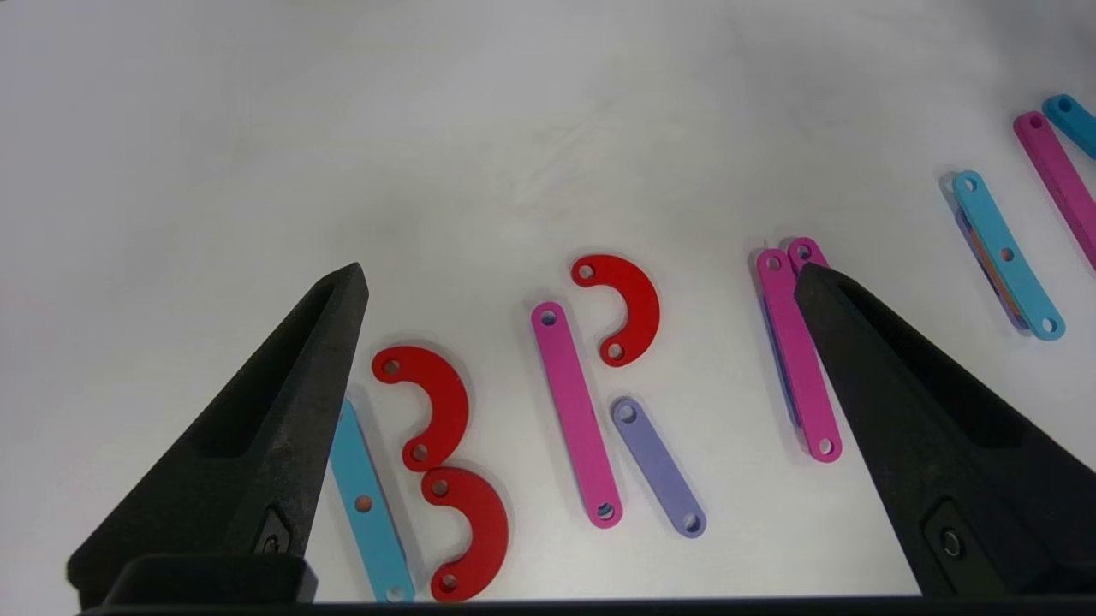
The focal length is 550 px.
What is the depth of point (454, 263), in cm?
33.1
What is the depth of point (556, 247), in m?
0.338
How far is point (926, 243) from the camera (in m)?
0.359
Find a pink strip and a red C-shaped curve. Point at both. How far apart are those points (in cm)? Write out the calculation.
Pink strip: at (592, 467), depth ≈ 31.3 cm
Red C-shaped curve: at (413, 364), depth ≈ 31.3 cm
Offset in the image plane ≈ 11.7 cm
Depth offset = 31.3 − 31.3 = 0.0 cm
Total distance = √(offset in the image plane² + depth offset²) = √(11.7² + 0.0²) = 11.7 cm
